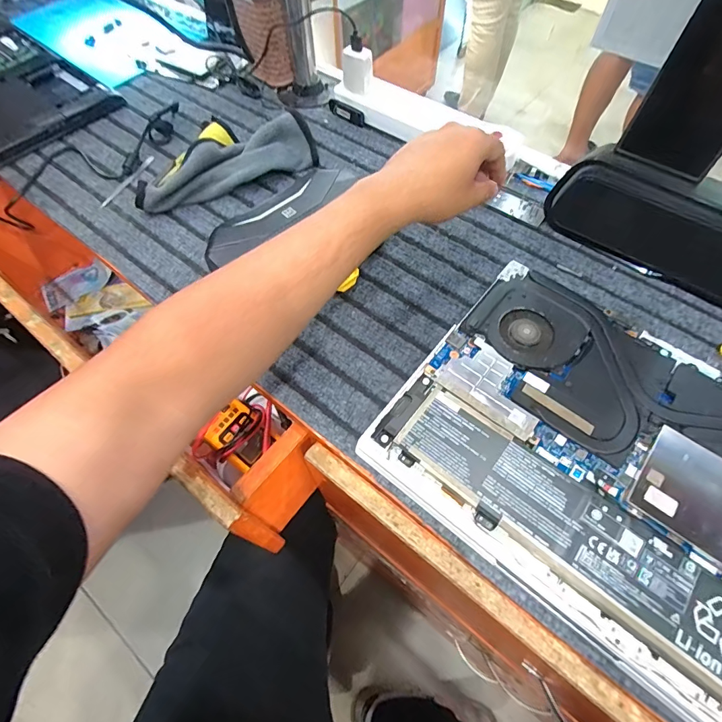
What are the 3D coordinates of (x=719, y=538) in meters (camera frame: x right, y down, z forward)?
(0.250, 0.124, 0.286)

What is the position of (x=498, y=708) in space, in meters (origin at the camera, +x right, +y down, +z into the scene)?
(0.275, 0.693, 0.820)

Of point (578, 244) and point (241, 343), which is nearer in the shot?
point (241, 343)

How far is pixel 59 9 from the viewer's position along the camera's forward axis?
758 mm

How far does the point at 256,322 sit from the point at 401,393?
0.456ft

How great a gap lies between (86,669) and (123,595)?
0.531 feet

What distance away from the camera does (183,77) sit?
645 mm

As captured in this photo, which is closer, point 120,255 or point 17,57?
point 120,255

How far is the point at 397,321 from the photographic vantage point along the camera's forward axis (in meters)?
0.411

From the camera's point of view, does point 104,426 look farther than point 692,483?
No

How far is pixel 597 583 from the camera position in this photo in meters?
0.277

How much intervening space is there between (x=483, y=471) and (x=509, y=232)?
0.937ft

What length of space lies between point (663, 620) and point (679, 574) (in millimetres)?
34

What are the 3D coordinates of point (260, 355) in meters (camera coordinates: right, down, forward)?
(-0.072, -0.004, 0.295)

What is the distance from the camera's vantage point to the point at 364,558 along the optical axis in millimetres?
988

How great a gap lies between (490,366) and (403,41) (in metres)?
1.811

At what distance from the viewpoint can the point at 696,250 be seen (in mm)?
381

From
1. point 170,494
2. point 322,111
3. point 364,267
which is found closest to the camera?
point 364,267

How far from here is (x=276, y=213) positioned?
415mm

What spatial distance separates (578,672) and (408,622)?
0.760 metres

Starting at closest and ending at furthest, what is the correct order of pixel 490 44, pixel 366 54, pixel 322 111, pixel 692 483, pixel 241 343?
pixel 241 343 < pixel 692 483 < pixel 366 54 < pixel 322 111 < pixel 490 44

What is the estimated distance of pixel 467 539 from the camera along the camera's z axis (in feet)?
1.003

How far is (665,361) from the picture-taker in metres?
0.358
